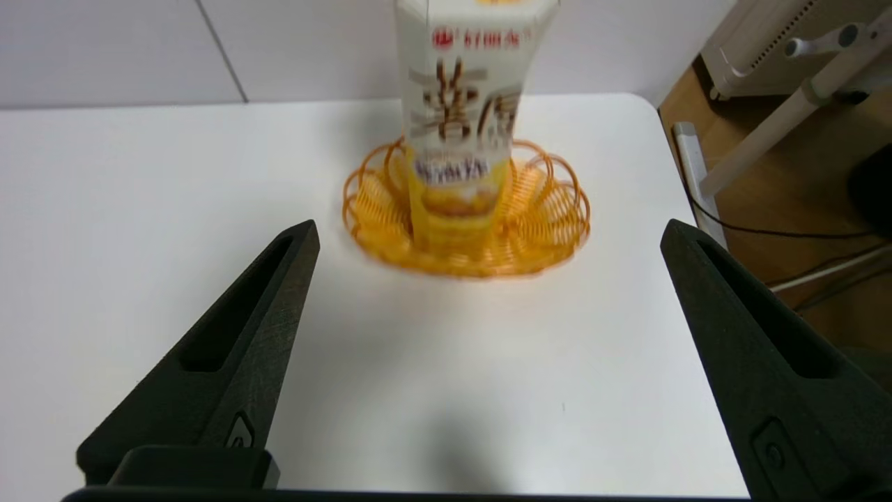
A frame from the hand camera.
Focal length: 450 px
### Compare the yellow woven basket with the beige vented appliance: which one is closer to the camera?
yellow woven basket

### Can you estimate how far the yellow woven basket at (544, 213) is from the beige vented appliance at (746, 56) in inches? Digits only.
48.5

